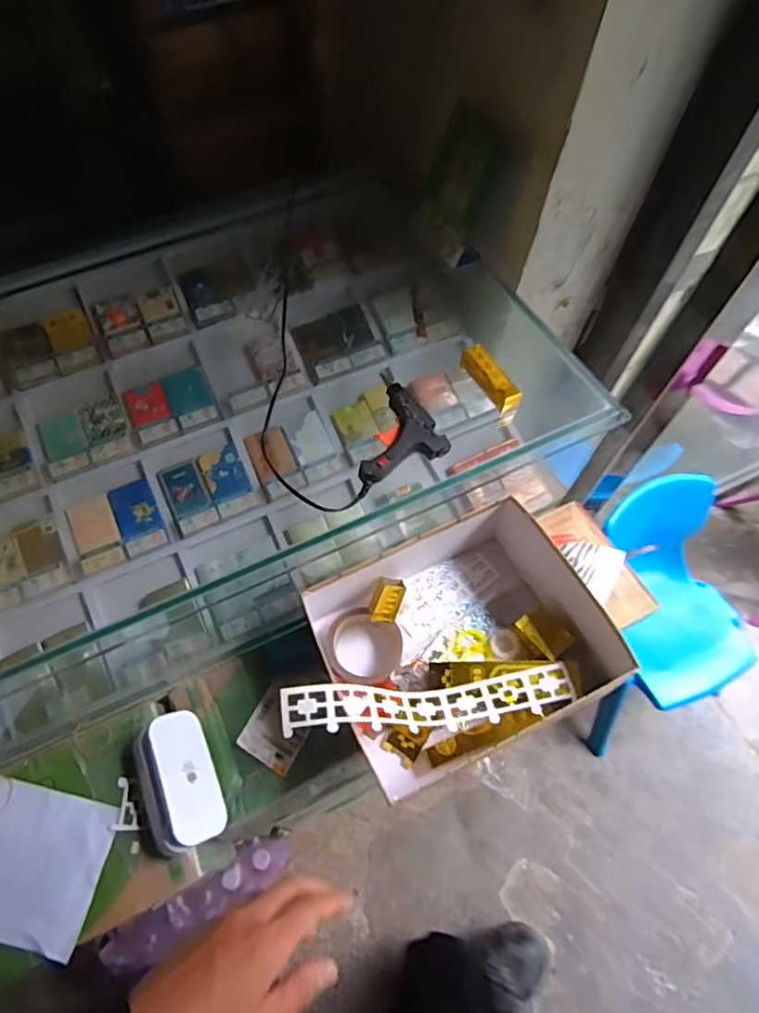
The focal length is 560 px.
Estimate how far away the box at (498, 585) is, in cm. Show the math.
Endpoints: (352, 733), (603, 607)
Physical span ≈ 35.0 cm
Apparent span = √((603 - 352)² + (733 - 607)²) = 281 px
Distance from the camera = focal length × physical span / apparent span = 560 × 35.0 / 281 = 69.8 cm
